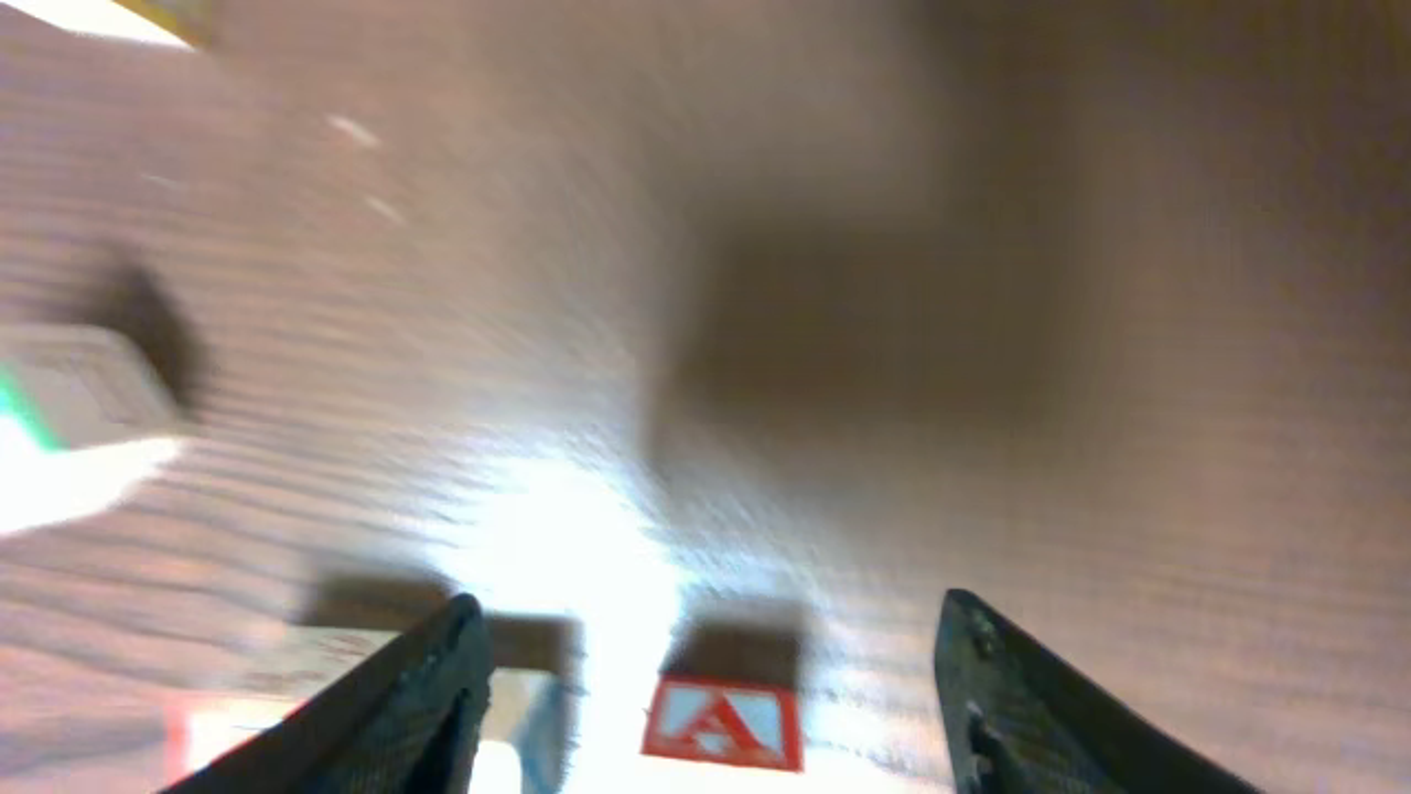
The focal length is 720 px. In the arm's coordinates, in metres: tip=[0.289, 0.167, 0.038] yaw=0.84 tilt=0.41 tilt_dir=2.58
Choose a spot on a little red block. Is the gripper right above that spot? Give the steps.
Little red block: pixel (717, 720)
Spot straight below the gripper: (718, 557)
Gap right in the image ≈ 0.001 m
Gap up in the image ≈ -0.028 m
Image right, in the arm's axes = (cos(yaw), sin(yaw)) = (cos(0.84), sin(0.84)) = (0.667, 0.745)
Image up, in the arm's axes = (-sin(yaw), cos(yaw)) = (-0.745, 0.667)
Move = gap right * image right + gap up * image up = 0.001 * (0.667, 0.745) + (-0.028) * (-0.745, 0.667) = (0.022, -0.018) m
Goal = tip + move = (0.289, 0.167) + (0.022, -0.018) = (0.311, 0.149) m
Distance to move = sqrt(0.022^2 + (-0.018)^2) = 0.028 m
Lined up (within 0.02 m)? 0.028 >= 0.02, so no
